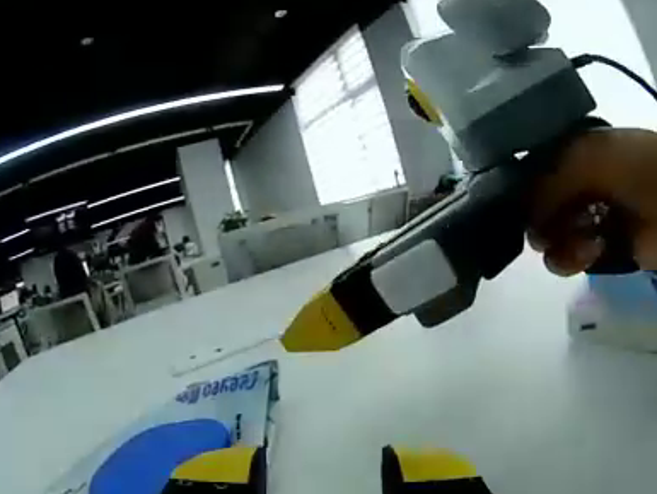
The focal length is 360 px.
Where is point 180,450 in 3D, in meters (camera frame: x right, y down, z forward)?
(-0.092, 0.122, 0.182)

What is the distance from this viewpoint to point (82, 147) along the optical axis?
3.803 meters

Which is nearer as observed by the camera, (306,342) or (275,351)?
(306,342)

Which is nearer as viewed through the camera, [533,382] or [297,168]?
[533,382]

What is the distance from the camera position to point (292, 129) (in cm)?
471.3

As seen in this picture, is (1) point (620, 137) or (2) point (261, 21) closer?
(1) point (620, 137)

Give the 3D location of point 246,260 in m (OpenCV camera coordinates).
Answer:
(-0.281, 0.045, 1.219)

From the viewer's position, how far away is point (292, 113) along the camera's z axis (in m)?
4.651

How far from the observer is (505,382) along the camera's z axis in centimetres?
20.3

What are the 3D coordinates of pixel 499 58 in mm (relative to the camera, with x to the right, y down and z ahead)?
(76, -86, 134)

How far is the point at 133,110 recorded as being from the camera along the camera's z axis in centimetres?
357.4

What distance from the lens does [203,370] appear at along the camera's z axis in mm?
370

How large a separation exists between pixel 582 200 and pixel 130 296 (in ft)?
7.895

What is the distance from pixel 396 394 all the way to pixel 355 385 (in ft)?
0.128

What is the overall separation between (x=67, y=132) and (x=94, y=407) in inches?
163.50

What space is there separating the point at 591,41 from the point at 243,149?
5.263 meters

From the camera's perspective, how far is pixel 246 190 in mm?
5907

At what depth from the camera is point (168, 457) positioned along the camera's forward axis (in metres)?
0.177

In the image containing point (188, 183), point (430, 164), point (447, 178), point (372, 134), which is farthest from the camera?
point (188, 183)

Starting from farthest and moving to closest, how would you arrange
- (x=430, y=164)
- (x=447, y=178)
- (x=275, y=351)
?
(x=430, y=164) > (x=447, y=178) > (x=275, y=351)

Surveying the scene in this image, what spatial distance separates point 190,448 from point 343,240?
1112mm

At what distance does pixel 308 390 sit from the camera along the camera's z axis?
0.887 ft

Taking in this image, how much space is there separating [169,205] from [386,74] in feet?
12.793
